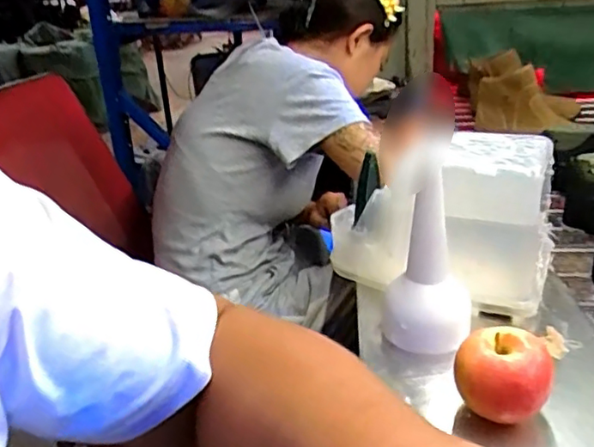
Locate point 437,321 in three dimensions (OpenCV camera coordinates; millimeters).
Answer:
(137, 95, 580)

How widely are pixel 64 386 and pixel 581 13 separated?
1.710 m

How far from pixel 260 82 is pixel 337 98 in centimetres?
13.9

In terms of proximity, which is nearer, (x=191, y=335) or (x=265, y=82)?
(x=191, y=335)

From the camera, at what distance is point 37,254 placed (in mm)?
272

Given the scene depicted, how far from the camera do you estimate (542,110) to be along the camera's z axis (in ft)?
3.935

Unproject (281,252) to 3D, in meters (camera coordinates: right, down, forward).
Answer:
(-0.027, 0.052, 1.072)

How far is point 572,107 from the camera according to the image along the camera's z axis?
4.867ft

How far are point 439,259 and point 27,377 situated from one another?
1.330 feet

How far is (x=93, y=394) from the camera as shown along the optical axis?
0.925 feet

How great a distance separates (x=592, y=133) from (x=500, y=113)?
0.316 meters

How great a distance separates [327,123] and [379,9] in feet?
0.861

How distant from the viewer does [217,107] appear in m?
0.963

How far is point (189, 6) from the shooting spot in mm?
1610

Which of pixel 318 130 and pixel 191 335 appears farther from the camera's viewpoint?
pixel 318 130

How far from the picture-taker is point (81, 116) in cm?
122.0

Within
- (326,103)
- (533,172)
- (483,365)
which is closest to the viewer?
(483,365)

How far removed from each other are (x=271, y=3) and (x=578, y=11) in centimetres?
82.2

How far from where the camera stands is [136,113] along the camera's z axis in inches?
68.28

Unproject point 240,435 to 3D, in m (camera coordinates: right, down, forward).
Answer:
(-0.027, 0.100, 0.282)

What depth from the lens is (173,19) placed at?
1613mm

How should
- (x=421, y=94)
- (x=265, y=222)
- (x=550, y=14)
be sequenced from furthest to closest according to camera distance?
1. (x=550, y=14)
2. (x=421, y=94)
3. (x=265, y=222)

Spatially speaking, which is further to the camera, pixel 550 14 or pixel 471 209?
pixel 550 14
